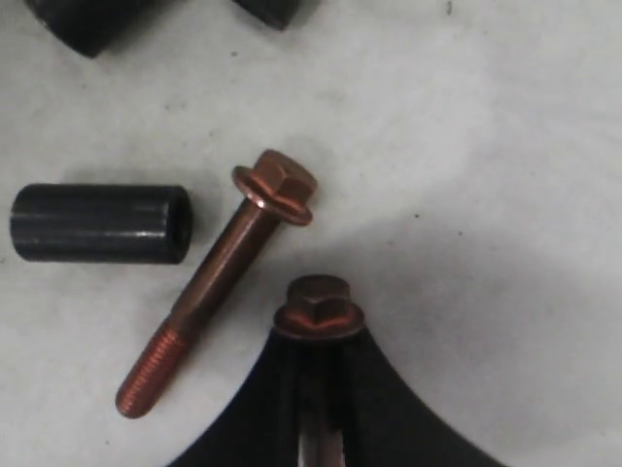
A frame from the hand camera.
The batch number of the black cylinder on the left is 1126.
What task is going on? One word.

Grasping

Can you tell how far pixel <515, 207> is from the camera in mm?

108 millimeters.

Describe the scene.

A dark gripper at the bottom of the view appears to hold a coppery flanged hex bolt. A similar bolt lies on the pale surface beside a black hollow cylinder. More black parts are partly visible at the top edge.

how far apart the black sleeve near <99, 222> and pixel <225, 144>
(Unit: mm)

31 millimeters.

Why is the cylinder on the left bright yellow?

It's black, not yellow.

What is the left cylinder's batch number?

Its batch number is 1126.

